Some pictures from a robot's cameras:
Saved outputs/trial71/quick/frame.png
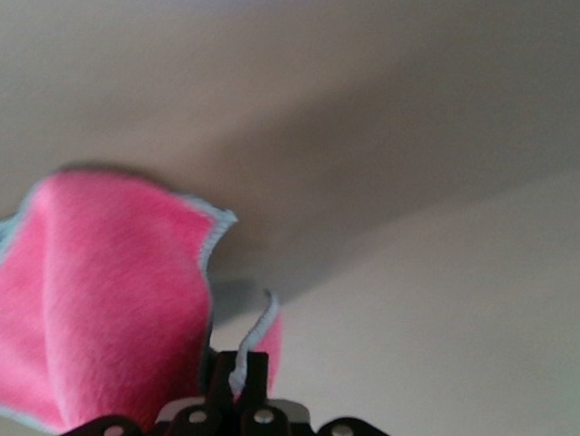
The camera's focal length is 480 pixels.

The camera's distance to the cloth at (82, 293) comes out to 14.7 centimeters.
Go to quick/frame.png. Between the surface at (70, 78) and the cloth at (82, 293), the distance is 7.1 centimeters.
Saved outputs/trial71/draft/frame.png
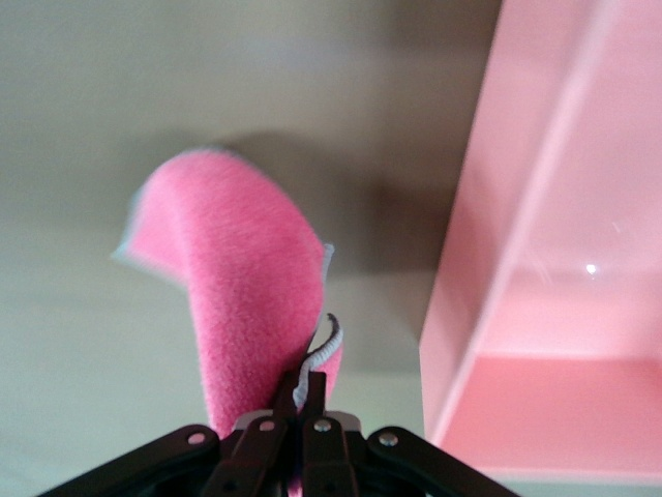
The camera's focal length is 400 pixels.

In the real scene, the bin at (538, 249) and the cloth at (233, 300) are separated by 22.1 centimeters, point to point.
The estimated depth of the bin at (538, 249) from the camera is 27.9 centimeters.
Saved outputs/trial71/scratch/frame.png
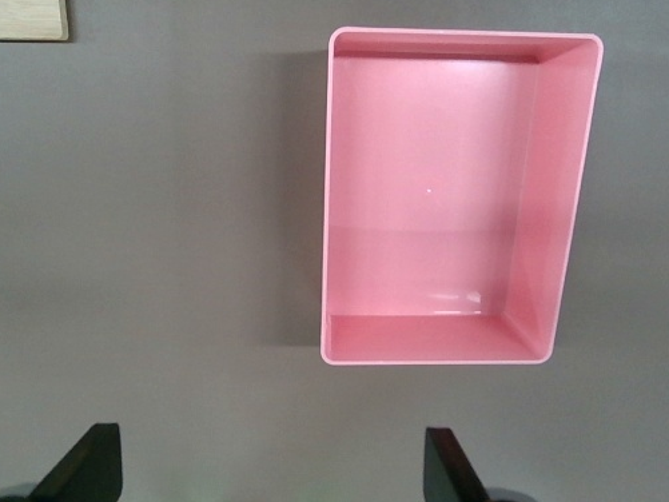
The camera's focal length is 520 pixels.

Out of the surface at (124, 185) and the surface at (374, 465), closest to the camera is the surface at (124, 185).
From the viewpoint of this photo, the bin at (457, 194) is 58.9 centimeters away.
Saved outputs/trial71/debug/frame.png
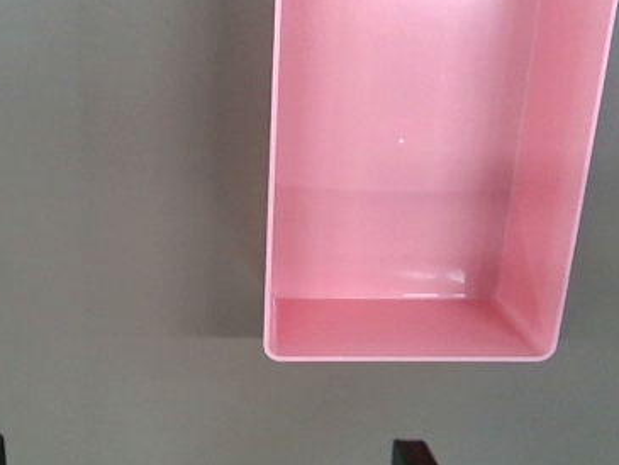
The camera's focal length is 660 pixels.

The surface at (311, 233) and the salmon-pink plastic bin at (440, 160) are 13.3 centimeters apart.
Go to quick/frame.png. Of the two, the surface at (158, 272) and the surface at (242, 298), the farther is the surface at (242, 298).
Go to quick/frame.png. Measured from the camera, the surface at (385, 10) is 15.2 centimeters away.
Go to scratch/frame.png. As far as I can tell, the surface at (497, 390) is 67.0 centimeters from the camera.
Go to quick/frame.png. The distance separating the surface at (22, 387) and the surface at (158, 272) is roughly 8.4 centimeters.
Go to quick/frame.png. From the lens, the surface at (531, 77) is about 17.0 centimeters away.
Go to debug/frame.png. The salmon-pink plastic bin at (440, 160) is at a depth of 60.0 centimeters.
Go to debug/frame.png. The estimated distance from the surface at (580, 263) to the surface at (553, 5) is 24.5 centimeters.
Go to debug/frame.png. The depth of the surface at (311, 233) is 60.5 centimeters.
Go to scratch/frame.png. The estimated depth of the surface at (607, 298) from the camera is 64.3 centimeters.
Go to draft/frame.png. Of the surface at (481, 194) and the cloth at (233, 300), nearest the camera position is the cloth at (233, 300).
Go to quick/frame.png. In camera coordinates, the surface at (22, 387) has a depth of 18.4 centimeters.
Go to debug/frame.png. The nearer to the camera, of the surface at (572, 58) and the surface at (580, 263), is the surface at (572, 58).
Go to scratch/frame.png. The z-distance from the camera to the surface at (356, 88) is 54.5 centimeters.
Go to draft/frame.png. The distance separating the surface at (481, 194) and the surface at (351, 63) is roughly 9.4 centimeters.
